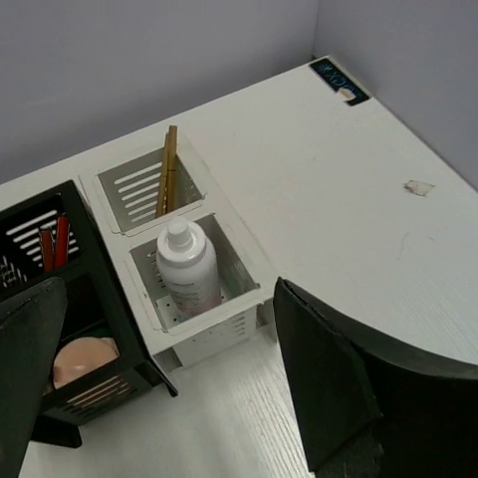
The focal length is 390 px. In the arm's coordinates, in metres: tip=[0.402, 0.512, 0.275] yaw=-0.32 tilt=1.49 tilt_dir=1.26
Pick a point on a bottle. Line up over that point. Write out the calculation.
Bottle: pixel (186, 254)
Where the gripper would land: (213, 417)
Error right in the picture ≈ -0.004 m
Error up in the picture ≈ 0.073 m
Picture right, in the arm's axes = (cos(yaw), sin(yaw)) = (cos(-0.32), sin(-0.32)) = (0.949, -0.315)
Picture up, in the arm's axes = (-sin(yaw), cos(yaw)) = (0.315, 0.949)
Move = error right × picture right + error up × picture up = -0.004 × (0.949, -0.315) + 0.073 × (0.315, 0.949) = (0.019, 0.071) m
Target = tip + move = (0.402, 0.512) + (0.019, 0.071) = (0.421, 0.583) m
Length of the move = √(0.019² + 0.071²) = 0.073 m
Lined up already (within 0.02 m)? 0.073 ≥ 0.02, so no
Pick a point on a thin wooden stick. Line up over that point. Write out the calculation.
Thin wooden stick: pixel (166, 146)
Where the gripper would land: (213, 417)
Error right in the picture ≈ -0.025 m
Error up in the picture ≈ 0.203 m
Picture right, in the arm's axes = (cos(yaw), sin(yaw)) = (cos(-0.32), sin(-0.32)) = (0.949, -0.315)
Picture up, in the arm's axes = (-sin(yaw), cos(yaw)) = (0.315, 0.949)
Move = error right × picture right + error up × picture up = -0.025 × (0.949, -0.315) + 0.203 × (0.315, 0.949) = (0.040, 0.201) m
Target = tip + move = (0.402, 0.512) + (0.040, 0.201) = (0.442, 0.713) m
Length of the move = √(0.040² + 0.201²) = 0.205 m
Lined up already (within 0.02 m)? 0.205 ≥ 0.02, so no
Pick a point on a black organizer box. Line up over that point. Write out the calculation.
Black organizer box: pixel (4, 254)
Where the gripper would land: (213, 417)
Error right in the picture ≈ -0.184 m
Error up in the picture ≈ 0.126 m
Picture right, in the arm's axes = (cos(yaw), sin(yaw)) = (cos(-0.32), sin(-0.32)) = (0.949, -0.315)
Picture up, in the arm's axes = (-sin(yaw), cos(yaw)) = (0.315, 0.949)
Move = error right × picture right + error up × picture up = -0.184 × (0.949, -0.315) + 0.126 × (0.315, 0.949) = (-0.135, 0.178) m
Target = tip + move = (0.402, 0.512) + (-0.135, 0.178) = (0.267, 0.690) m
Length of the move = √((-0.135)² + 0.178²) = 0.223 m
Lined up already (within 0.02 m)? 0.223 ≥ 0.02, so no
